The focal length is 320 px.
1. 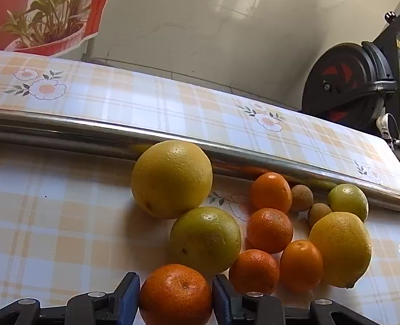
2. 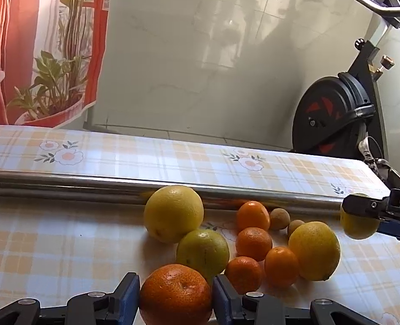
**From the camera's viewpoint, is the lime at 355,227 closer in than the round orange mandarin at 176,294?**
No.

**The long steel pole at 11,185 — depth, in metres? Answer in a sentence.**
The camera sees the long steel pole at 11,185 at a depth of 0.287 m.

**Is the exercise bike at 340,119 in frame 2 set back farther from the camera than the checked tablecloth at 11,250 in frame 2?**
Yes.

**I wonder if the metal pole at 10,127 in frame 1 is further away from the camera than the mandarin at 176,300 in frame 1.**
Yes.

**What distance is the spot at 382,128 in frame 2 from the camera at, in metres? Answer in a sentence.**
The spot at 382,128 in frame 2 lies at roughly 1.023 m from the camera.

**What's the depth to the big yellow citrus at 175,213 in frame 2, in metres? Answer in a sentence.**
The depth at the big yellow citrus at 175,213 in frame 2 is 0.281 m.

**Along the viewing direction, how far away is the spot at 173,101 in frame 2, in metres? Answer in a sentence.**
The depth of the spot at 173,101 in frame 2 is 1.454 m.

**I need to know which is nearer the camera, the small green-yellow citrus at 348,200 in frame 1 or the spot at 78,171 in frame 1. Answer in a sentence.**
Looking at the small green-yellow citrus at 348,200 in frame 1 and the spot at 78,171 in frame 1, what sits nearer the lens is the spot at 78,171 in frame 1.

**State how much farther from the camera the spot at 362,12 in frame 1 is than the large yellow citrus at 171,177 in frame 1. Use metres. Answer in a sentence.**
The depth gap between the large yellow citrus at 171,177 in frame 1 and the farther spot at 362,12 in frame 1 is 1.054 m.

